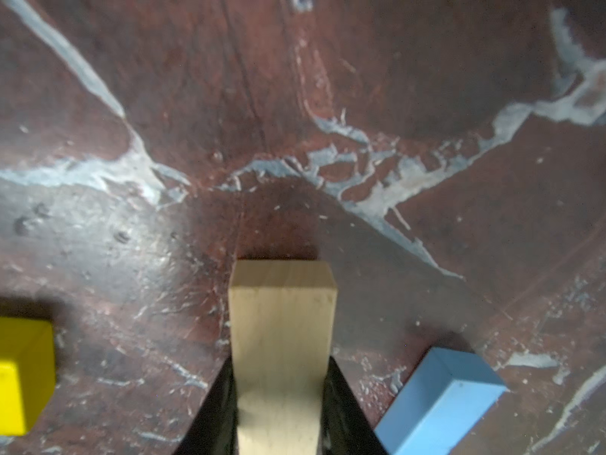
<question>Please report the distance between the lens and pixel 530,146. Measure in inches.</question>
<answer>That's 3.4 in.</answer>
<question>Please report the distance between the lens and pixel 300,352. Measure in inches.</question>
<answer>That's 3.1 in.</answer>
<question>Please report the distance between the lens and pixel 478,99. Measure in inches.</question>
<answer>That's 3.0 in.</answer>
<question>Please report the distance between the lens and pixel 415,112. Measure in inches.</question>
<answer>That's 2.9 in.</answer>
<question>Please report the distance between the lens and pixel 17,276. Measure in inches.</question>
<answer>That's 2.6 in.</answer>
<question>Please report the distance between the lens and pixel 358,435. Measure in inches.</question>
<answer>That's 2.5 in.</answer>
